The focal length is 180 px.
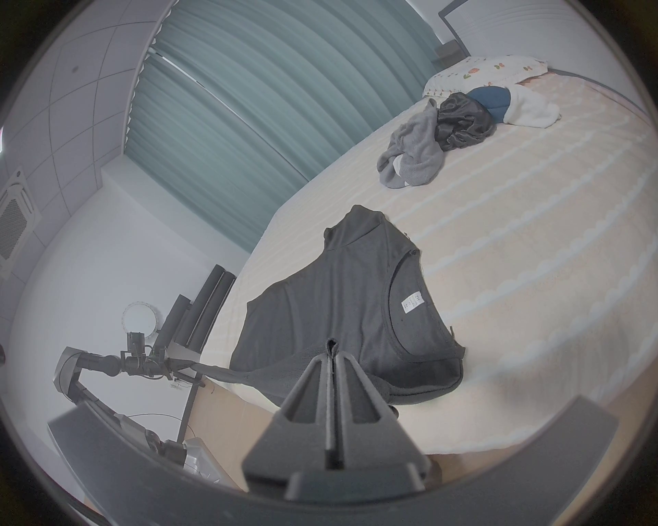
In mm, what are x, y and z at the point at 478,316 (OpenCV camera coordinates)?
(170, 60, 159)

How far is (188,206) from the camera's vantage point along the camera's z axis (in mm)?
2123

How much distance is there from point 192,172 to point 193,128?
57.9cm

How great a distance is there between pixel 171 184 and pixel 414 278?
2.95m

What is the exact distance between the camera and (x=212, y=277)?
2.19m

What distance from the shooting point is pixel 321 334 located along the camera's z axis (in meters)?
0.32

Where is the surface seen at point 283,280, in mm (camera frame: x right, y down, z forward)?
(-145, 55, 561)

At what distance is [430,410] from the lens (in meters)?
0.14

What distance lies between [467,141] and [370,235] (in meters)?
0.34

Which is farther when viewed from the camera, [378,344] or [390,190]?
[390,190]

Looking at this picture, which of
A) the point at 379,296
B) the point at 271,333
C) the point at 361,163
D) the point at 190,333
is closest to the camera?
the point at 379,296

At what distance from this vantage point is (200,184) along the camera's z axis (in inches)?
72.42

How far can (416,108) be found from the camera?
73.3 cm

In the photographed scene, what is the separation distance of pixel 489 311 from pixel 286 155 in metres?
1.85

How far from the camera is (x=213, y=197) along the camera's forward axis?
1.99 m

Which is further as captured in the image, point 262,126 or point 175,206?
point 175,206

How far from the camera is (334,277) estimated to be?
38.9cm

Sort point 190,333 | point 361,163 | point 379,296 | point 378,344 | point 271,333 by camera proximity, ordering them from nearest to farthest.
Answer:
point 378,344 < point 379,296 < point 271,333 < point 361,163 < point 190,333

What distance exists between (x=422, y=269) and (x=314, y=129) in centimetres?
160.1

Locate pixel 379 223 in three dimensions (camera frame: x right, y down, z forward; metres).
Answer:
(0.113, -0.089, 0.382)

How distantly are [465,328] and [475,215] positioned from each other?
177 mm

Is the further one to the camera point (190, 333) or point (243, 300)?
point (190, 333)

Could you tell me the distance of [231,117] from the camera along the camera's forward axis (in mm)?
1248
